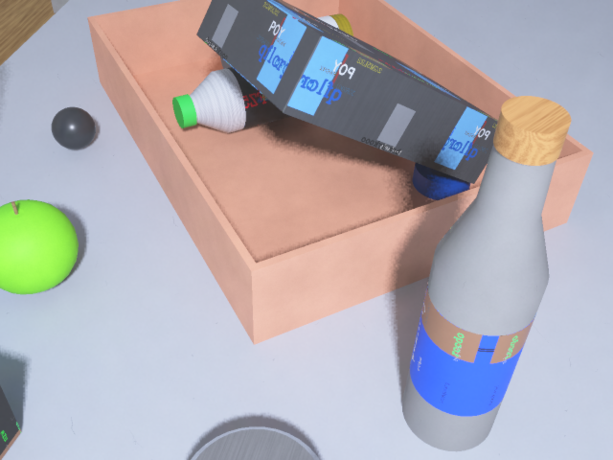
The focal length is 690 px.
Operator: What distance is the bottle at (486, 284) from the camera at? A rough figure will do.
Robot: The depth is 34 cm.
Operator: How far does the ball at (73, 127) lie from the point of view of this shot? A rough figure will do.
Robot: It's about 63 cm away.
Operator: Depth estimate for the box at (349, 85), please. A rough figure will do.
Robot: Close to 47 cm.
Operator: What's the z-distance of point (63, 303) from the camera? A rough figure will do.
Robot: The camera is 52 cm from point (63, 303).
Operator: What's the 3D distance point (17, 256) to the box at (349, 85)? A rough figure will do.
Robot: Best guess: 26 cm.
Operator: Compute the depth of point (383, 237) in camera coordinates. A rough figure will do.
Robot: Depth: 49 cm.
